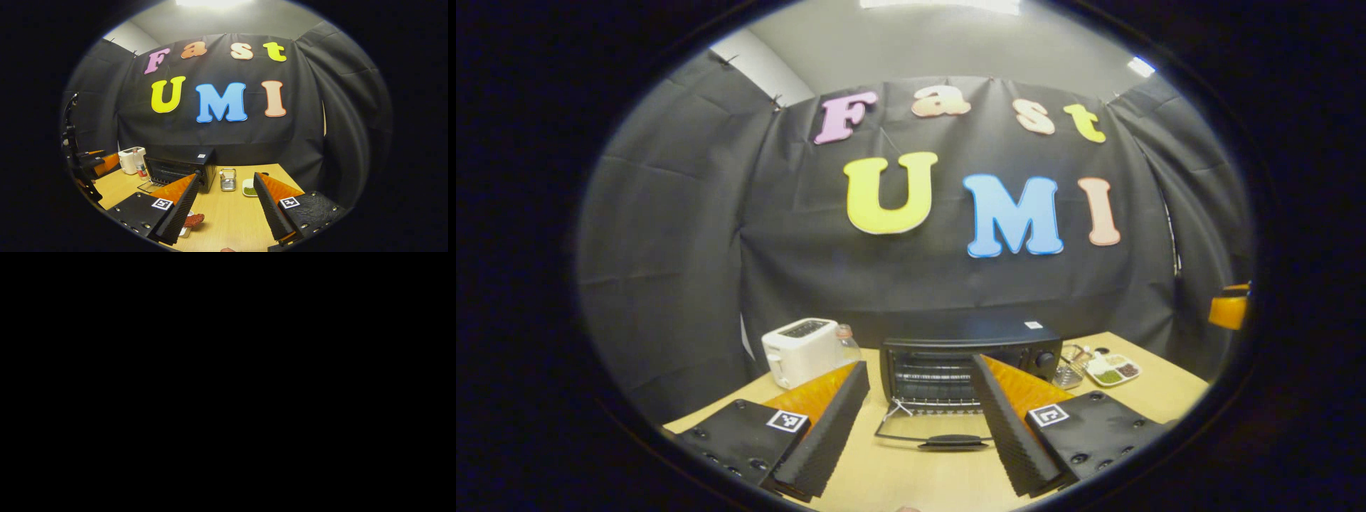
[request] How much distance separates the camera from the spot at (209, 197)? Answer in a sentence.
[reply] The distance between the camera and the spot at (209, 197) comes out to 41.5 cm.
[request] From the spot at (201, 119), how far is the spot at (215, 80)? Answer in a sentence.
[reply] distance from the spot at (201, 119) to the spot at (215, 80) is roughly 32.5 cm
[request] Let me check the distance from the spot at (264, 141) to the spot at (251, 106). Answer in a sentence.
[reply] Going straight from the spot at (264, 141) to the spot at (251, 106) covers 27.5 cm.
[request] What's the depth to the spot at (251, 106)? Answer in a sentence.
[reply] From the lens, the spot at (251, 106) is about 70.9 cm away.
